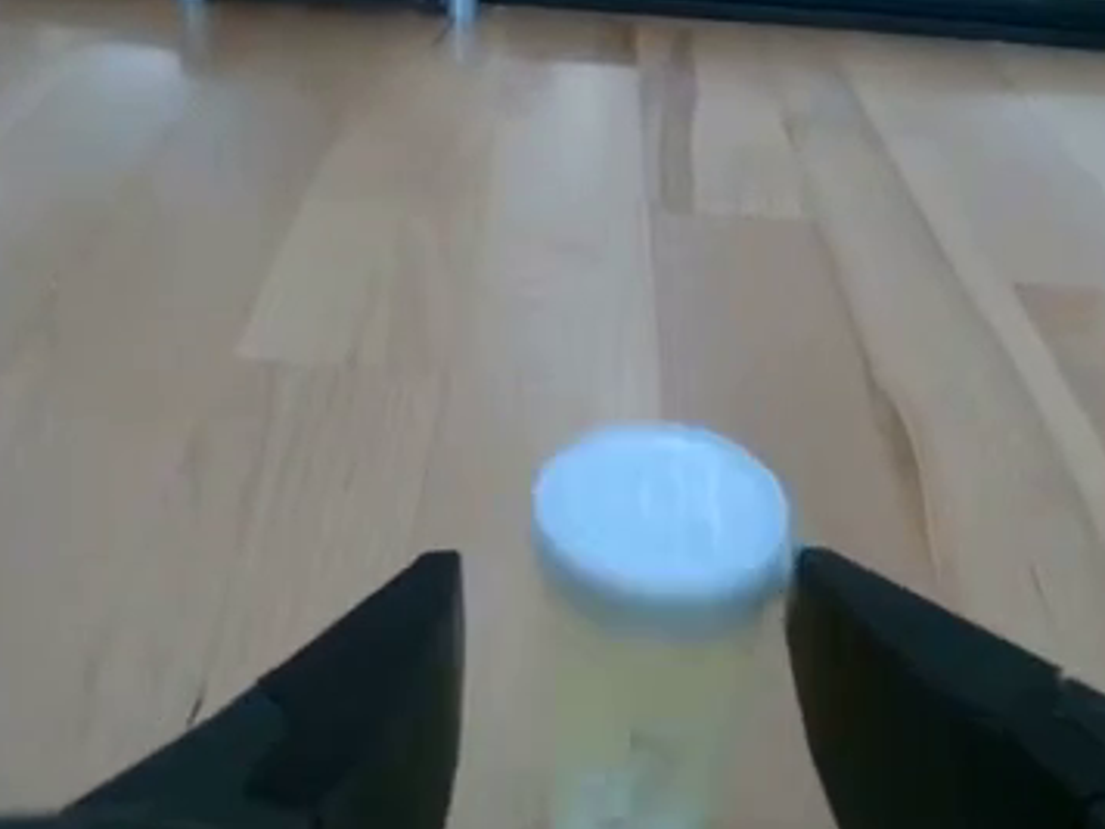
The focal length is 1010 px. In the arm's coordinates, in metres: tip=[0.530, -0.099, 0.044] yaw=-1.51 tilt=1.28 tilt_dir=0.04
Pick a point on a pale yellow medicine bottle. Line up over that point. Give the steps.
Pale yellow medicine bottle: pixel (647, 647)
Where the gripper would land: (646, 592)
Offset right in the image ~ 0.000 m
Offset up in the image ~ -0.006 m
Image right, in the arm's axes = (cos(yaw), sin(yaw)) = (cos(-1.51), sin(-1.51)) = (0.061, -0.998)
Image up, in the arm's axes = (-sin(yaw), cos(yaw)) = (0.998, 0.061)
Move = offset right * image right + offset up * image up = 0.000 * (0.061, -0.998) + (-0.006) * (0.998, 0.061) = (-0.006, 0.000) m
New position = tip + move = (0.530, -0.099) + (-0.006, 0.000) = (0.524, -0.099) m
Distance to move = sqrt((-0.006)**2 + 0.000**2) = 0.006 m
Lined up to begin with (within 0.02 m)? 0.006 < 0.02, so yes
